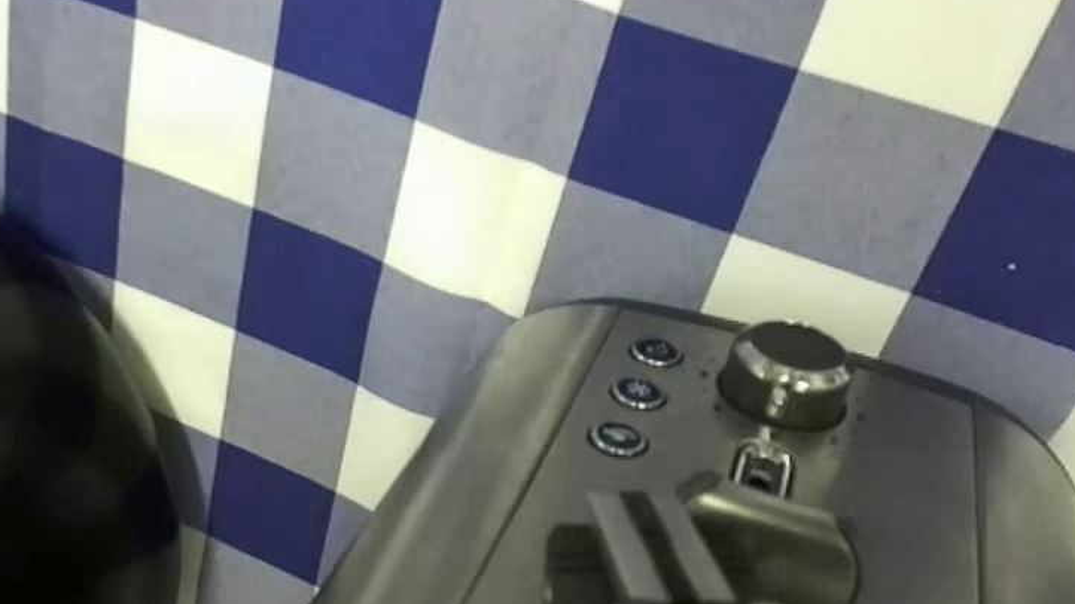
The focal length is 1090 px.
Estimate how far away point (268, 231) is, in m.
0.324
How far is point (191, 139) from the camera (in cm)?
32.1
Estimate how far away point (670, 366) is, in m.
0.246
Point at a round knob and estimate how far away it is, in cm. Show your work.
Location: (782, 375)
Edge pixels: (725, 363), (847, 386)
Apparent size = √((847 − 725)² + (386 − 363)²) = 124 px
Actual size ≈ 2.5 cm
Distance from the camera = focal length × actual size ÷ apparent size = 1090 × 2.5 ÷ 124 = 22.0 cm
